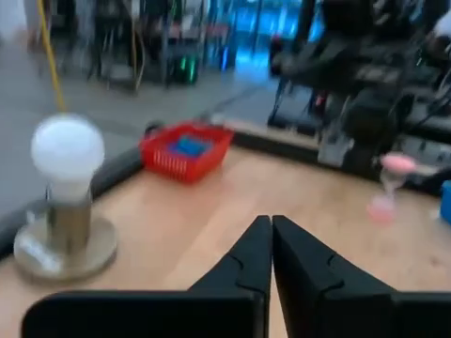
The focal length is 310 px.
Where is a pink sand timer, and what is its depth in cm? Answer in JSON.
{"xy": [399, 164], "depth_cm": 45.0}
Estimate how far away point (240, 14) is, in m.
4.381
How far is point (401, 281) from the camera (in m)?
0.366
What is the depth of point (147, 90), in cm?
417.0
